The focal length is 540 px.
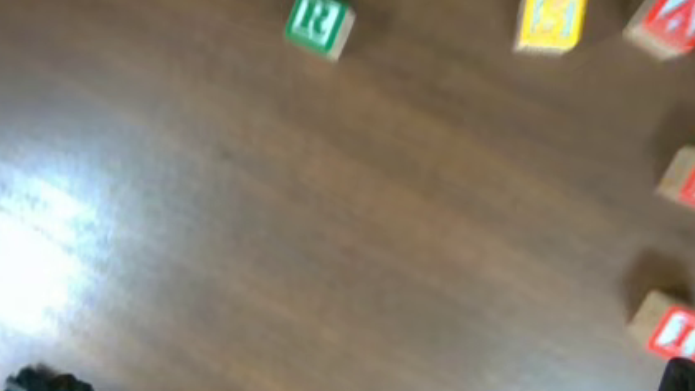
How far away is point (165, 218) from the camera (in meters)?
0.383

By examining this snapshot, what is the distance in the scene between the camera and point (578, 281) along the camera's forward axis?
33.8 centimetres

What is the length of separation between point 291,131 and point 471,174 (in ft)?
0.395

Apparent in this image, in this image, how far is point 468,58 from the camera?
0.331 meters

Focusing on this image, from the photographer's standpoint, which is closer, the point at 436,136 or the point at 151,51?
the point at 436,136

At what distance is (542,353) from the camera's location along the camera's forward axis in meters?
0.349

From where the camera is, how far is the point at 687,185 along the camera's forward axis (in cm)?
29.2

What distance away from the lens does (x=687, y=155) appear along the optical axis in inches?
12.00

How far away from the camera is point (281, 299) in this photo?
37.7cm

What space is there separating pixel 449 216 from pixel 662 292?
14.1cm

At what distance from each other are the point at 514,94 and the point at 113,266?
1.002 feet

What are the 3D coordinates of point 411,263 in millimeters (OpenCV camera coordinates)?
(43, 45, 356)

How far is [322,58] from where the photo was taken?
0.347 metres

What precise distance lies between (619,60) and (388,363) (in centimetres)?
24.4

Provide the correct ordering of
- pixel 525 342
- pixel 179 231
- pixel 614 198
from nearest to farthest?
pixel 614 198 < pixel 525 342 < pixel 179 231

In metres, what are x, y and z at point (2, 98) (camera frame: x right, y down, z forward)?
(-0.249, -0.070, 0.391)

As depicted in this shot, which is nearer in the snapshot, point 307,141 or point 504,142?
point 504,142

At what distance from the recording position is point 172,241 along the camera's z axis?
1.262 feet

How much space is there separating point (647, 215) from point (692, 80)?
0.083 meters

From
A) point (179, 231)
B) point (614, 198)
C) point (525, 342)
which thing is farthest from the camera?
point (179, 231)

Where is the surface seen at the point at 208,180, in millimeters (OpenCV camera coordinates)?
(-95, -10, 373)

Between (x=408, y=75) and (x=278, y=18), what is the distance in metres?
0.091

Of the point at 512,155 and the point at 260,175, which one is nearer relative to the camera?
the point at 512,155
